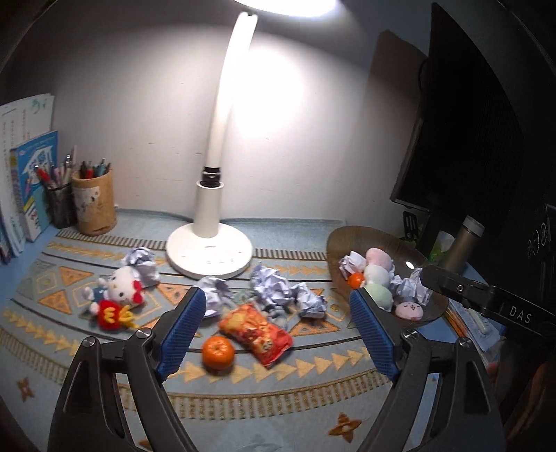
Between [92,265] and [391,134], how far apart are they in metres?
0.673

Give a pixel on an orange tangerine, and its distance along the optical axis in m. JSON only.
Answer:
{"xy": [217, 350], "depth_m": 0.196}

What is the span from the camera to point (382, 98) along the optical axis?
0.369m

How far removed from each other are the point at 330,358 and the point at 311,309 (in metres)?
0.075

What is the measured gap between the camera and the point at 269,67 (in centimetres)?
31.0

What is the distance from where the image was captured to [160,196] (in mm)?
402

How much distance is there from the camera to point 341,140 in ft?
1.353

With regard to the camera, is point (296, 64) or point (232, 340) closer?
point (232, 340)

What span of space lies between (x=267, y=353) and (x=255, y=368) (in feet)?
0.084

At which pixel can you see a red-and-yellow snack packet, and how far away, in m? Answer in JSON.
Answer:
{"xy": [255, 331], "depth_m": 0.233}

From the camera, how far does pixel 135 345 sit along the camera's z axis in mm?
62

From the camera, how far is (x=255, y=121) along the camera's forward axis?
0.364 metres

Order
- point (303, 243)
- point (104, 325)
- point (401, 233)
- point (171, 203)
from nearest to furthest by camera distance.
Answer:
point (104, 325)
point (171, 203)
point (303, 243)
point (401, 233)

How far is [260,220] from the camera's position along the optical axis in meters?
0.478

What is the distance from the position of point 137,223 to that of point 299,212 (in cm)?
36.4

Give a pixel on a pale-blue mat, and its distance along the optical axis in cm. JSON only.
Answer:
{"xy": [312, 382], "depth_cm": 20.9}

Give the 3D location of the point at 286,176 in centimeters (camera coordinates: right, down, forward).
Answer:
(2.3, -11.7, 43.6)

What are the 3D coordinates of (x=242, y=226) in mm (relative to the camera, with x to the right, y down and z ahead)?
(-74, -13, 468)

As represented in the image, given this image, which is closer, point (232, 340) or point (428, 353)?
point (428, 353)

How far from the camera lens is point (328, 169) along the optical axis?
445 millimetres
